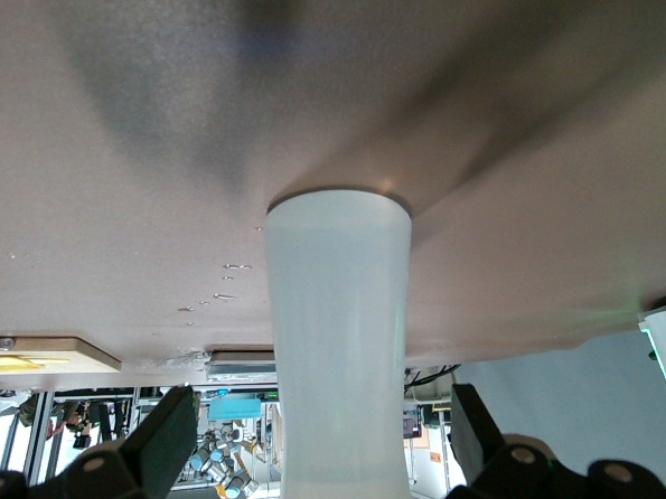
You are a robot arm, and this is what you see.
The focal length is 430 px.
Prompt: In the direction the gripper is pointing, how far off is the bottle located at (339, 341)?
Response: 0.3 in

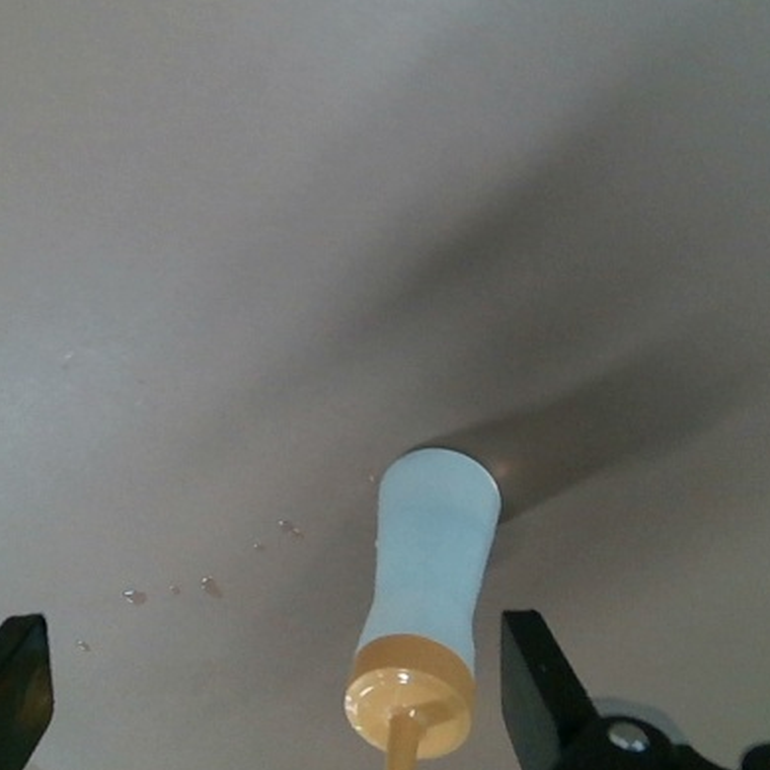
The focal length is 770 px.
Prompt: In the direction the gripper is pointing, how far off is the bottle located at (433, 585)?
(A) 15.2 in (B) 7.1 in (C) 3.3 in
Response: B

